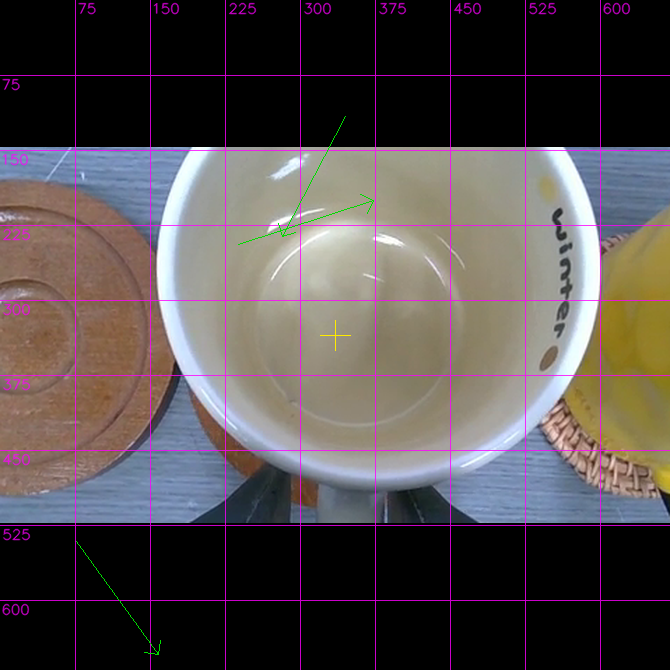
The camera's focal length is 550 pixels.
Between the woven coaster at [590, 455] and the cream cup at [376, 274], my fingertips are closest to the cream cup.
